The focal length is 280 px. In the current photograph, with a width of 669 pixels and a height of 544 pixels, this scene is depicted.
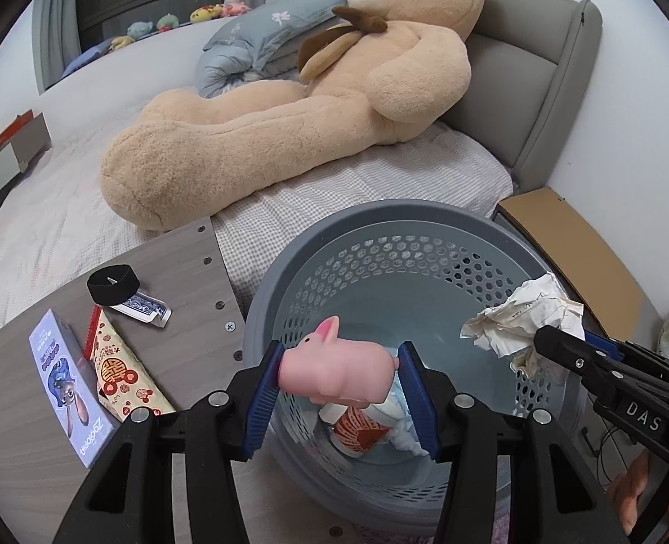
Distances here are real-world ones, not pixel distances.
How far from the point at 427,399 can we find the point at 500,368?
0.24 metres

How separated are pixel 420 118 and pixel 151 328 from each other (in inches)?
19.75

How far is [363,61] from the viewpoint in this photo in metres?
0.49

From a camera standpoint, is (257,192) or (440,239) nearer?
(440,239)

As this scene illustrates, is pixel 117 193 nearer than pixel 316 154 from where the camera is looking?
Yes

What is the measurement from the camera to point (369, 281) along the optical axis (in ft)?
0.99

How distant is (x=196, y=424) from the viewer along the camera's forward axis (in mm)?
61

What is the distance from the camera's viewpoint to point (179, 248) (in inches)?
9.36

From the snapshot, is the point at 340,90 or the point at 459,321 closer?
the point at 459,321

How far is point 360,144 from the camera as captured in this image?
1.635 ft

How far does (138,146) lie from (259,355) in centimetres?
30.6

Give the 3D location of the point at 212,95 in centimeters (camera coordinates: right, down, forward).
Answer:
(-44.3, -63.5, 77.4)

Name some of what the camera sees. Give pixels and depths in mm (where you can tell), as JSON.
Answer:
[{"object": "pink pig toy", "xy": [336, 372], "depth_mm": 97}, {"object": "blue box", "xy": [67, 376]}, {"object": "black roll", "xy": [112, 285], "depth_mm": 169}, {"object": "wooden table", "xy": [184, 336], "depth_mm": 183}, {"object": "card pack", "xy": [144, 312], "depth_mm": 175}, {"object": "red snack pack", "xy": [120, 367], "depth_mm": 137}]

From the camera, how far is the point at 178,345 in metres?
0.18

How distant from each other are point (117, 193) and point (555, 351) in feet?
1.51

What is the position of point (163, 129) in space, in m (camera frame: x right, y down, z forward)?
(-0.227, -0.188, 0.277)

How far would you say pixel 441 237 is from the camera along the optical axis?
0.856ft

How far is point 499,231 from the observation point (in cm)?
22.4
